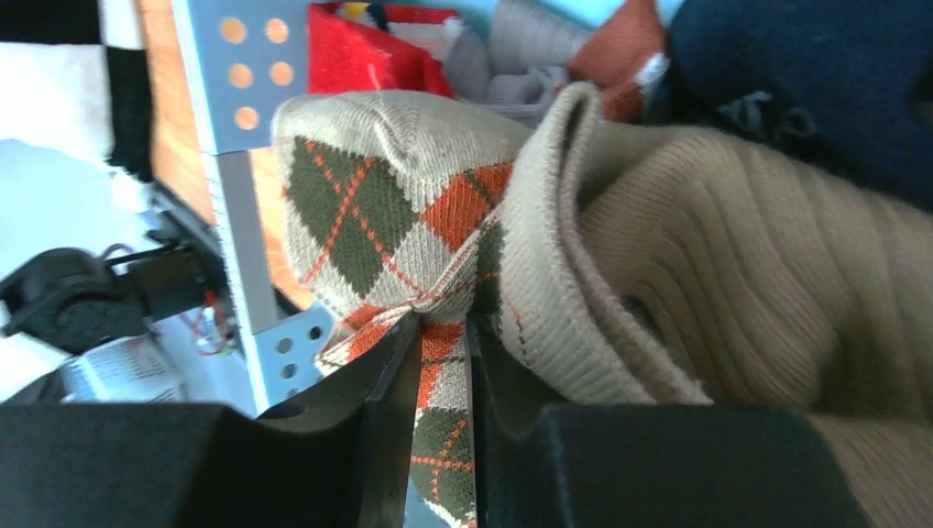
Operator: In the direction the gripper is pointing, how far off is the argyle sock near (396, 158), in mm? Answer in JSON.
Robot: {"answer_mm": 8}
